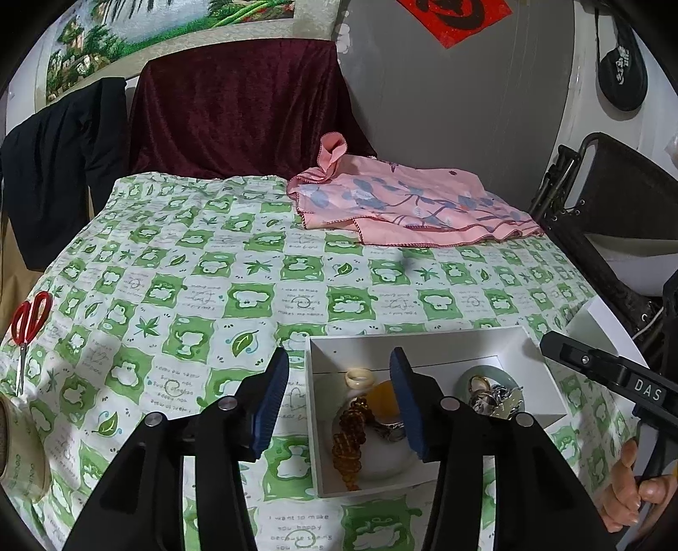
Along the viewing direction, how far away is the spot at (447, 185)? 58.8 centimeters
Let me know the depth of the spot at (502, 122). 55.5 centimeters
Of the two, the spot at (298, 314) and the spot at (202, 101), which one is farther back? the spot at (202, 101)
The spot at (340, 117) is how far from the camera? 51.2 centimeters
distance camera the spot at (426, 71) 48.0 centimeters
Please report the distance between the lens and the spot at (378, 314). 24.0 centimeters
Distance, the spot at (202, 101) to the spot at (426, 71)? 54.9 centimeters
